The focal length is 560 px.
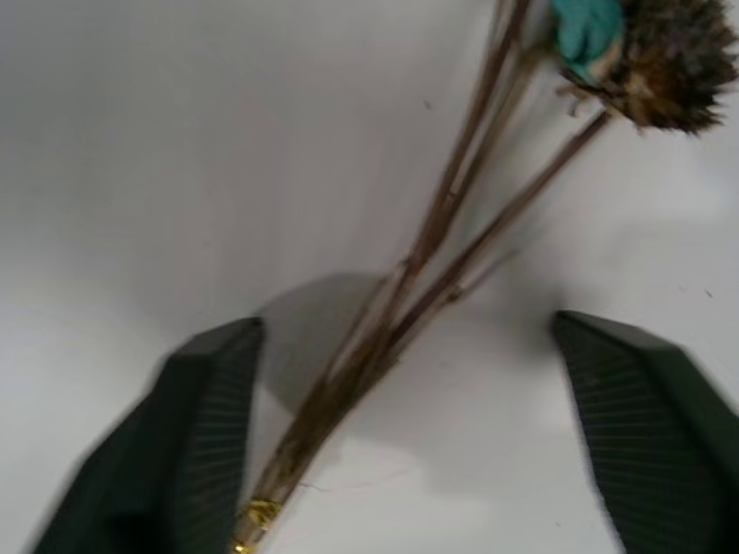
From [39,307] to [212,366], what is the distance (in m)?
0.051

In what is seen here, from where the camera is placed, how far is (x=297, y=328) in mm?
106

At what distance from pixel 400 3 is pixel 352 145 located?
2.6 centimetres

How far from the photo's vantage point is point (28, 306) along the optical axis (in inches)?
4.09

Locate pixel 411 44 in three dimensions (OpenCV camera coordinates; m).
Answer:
(0.007, -0.041, 0.098)

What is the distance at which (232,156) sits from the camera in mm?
102

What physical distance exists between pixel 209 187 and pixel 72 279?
0.103 ft

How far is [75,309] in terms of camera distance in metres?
0.104

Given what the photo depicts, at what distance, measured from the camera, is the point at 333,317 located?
10.6cm

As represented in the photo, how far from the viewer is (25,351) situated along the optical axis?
10.5 cm

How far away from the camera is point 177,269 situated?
0.104 meters

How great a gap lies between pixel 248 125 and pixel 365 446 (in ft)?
0.213

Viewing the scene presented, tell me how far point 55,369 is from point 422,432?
0.072 meters

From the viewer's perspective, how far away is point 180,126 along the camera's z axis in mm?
100

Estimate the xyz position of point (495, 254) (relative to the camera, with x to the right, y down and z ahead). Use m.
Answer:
(0.024, -0.004, 0.104)

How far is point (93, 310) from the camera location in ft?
0.342

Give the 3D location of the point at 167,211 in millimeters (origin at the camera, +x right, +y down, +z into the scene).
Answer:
(-37, -12, 103)

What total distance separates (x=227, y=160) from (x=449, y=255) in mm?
44
